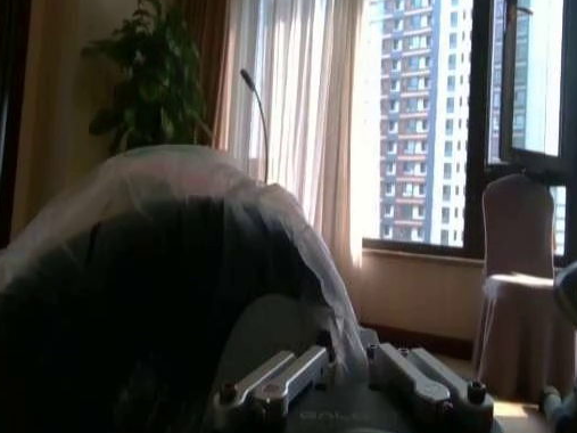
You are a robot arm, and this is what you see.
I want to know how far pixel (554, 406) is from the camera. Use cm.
135.0
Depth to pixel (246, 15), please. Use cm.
311.8
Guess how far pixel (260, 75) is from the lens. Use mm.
3035
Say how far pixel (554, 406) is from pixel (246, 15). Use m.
2.882
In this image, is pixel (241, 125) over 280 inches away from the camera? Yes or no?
No.
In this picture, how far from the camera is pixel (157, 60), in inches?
95.8
